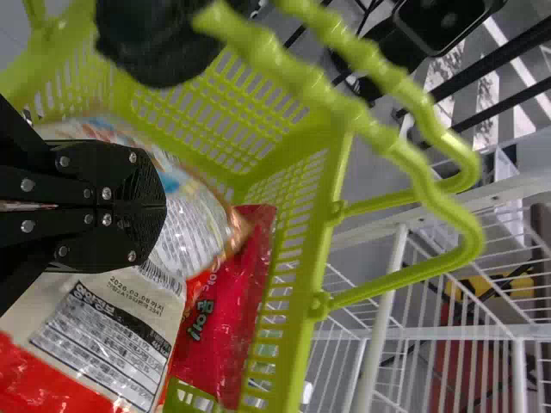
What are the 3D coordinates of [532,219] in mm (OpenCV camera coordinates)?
(942, 57, 1250)

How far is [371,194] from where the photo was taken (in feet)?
6.476

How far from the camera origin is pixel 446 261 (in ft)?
0.559

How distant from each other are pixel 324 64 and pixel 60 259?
2.067m

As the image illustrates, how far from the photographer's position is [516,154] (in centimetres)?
233.4

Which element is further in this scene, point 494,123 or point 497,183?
point 494,123

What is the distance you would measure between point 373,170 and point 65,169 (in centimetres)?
204.3

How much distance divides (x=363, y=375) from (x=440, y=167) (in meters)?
2.481

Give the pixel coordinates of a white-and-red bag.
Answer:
[113,330]

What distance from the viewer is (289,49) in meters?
1.842

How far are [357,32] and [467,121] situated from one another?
0.944 m

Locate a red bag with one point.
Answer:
(228, 301)

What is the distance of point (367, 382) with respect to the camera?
27.8 cm

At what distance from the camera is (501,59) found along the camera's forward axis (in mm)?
1963

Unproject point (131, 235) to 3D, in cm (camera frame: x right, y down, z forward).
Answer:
(-6.2, 1.3, 14.2)

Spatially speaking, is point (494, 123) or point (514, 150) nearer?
point (514, 150)

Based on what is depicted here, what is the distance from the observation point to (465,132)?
297.8 cm

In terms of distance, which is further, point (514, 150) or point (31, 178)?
point (514, 150)

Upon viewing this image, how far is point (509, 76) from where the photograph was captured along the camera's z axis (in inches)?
152.51
